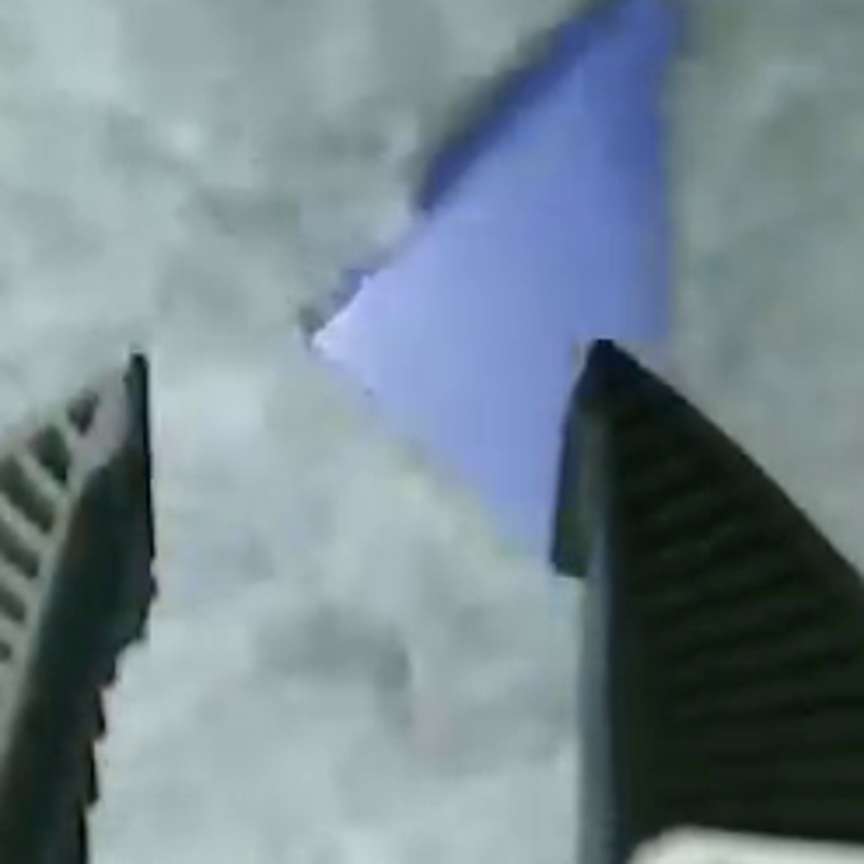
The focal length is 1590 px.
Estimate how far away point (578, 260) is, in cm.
14.5
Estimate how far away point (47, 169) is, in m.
0.146
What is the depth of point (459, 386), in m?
0.152
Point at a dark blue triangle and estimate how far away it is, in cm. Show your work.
Pixel: (529, 246)
Opposite edges: (437, 152), (666, 319)
Apparent size = sqrt((666 - 437)**2 + (319 - 152)**2) = 283 px
True size ~ 2.7 cm
Distance from the camera = focal length * true size / apparent size = 1590 * 2.7 / 283 = 15.2 cm
